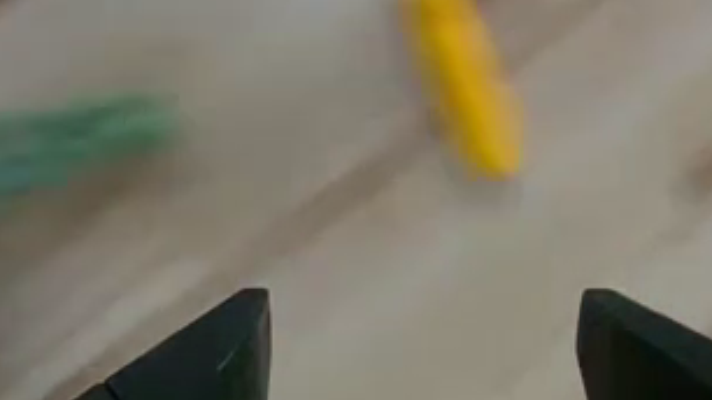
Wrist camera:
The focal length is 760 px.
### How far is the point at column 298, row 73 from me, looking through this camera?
0.219 metres.

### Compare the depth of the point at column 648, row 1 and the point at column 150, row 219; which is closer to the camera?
That's the point at column 150, row 219.

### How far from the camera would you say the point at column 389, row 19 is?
The point at column 389, row 19 sits about 0.225 metres away.

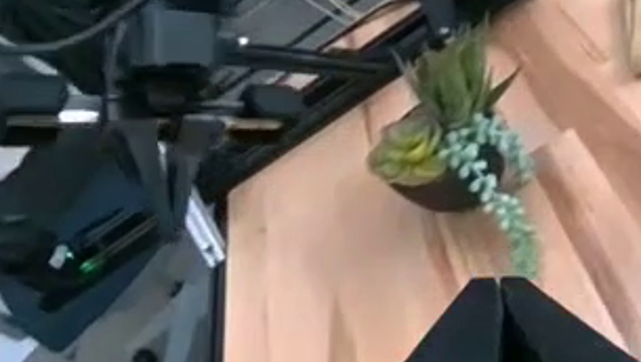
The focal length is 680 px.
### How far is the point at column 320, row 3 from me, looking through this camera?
2.930 metres.

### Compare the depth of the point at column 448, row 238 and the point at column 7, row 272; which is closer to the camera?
That's the point at column 448, row 238.

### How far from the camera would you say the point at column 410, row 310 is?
The point at column 410, row 310 sits about 0.516 metres away.

